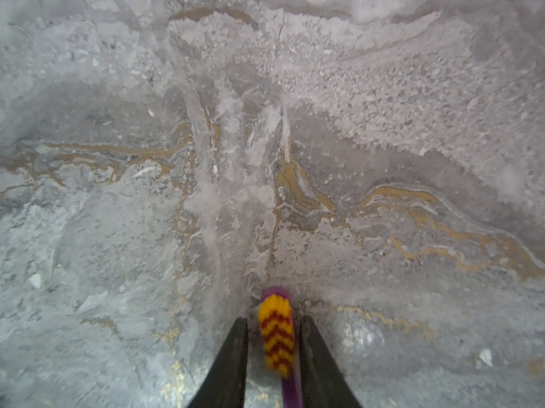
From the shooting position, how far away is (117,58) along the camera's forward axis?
0.337 ft

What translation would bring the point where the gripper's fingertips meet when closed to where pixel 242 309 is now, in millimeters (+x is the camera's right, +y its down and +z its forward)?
(-15, -6, 5)

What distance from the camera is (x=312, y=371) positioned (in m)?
0.07

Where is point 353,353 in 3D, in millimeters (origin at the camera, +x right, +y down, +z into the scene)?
(36, 61, 100)

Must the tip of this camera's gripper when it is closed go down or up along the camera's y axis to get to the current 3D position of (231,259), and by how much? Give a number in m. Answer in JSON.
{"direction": "up", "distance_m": 0.027}

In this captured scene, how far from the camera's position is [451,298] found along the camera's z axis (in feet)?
0.32

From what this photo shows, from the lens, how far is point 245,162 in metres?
0.10

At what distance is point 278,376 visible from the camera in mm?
101

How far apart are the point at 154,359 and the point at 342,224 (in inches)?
3.93

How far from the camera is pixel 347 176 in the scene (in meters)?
0.10

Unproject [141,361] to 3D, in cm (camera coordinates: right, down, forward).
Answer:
(-5.8, 6.5, 10.3)

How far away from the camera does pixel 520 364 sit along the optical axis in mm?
97

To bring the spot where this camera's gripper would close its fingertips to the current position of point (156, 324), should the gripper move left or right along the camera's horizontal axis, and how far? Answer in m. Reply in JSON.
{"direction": "left", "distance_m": 0.053}

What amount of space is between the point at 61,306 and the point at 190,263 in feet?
0.20

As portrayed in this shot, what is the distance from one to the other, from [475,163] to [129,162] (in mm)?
152

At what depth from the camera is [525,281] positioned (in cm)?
9.7

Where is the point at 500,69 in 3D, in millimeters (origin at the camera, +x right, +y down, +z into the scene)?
(100, -55, 98)

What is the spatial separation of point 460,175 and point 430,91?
0.04 meters

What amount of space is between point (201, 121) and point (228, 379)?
9.0 cm

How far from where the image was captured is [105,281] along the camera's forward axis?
4.05 inches

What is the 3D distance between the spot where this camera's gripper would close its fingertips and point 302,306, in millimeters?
14

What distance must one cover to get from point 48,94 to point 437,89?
0.17m
